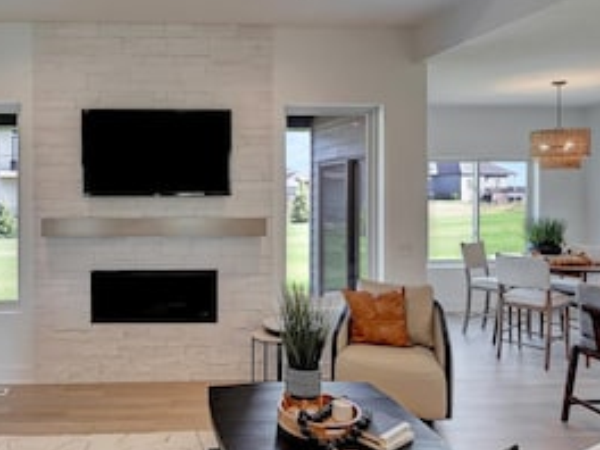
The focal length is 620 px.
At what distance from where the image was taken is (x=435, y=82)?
22.1 feet

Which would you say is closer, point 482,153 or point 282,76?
point 282,76

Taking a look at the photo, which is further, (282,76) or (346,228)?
(346,228)

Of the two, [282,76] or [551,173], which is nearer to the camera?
[282,76]

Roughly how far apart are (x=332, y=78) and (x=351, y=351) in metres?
2.32

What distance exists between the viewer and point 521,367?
5985 millimetres

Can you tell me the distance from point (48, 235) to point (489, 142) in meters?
6.23

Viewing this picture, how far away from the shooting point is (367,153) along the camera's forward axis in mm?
5662

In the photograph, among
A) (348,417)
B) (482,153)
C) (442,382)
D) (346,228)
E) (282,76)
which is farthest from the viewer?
(482,153)

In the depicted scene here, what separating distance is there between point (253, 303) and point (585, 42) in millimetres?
3160

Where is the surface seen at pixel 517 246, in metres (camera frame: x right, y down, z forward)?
(2.80, 0.28, 9.23)

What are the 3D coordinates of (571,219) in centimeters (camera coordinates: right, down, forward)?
(355, -10, 944)

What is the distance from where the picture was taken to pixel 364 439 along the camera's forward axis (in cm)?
275

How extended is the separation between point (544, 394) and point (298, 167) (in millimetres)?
2645

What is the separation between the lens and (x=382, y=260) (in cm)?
548

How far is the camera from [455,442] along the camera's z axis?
410cm

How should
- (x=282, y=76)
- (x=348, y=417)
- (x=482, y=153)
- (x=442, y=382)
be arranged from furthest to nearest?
1. (x=482, y=153)
2. (x=282, y=76)
3. (x=442, y=382)
4. (x=348, y=417)

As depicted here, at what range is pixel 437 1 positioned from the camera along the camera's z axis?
15.5 feet

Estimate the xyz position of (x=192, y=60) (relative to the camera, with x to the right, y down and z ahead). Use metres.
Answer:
(-0.90, -1.35, 4.96)

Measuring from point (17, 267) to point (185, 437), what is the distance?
6.95ft

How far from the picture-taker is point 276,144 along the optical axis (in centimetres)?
520

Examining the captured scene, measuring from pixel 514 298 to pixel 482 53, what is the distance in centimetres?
260

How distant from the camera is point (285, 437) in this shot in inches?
110
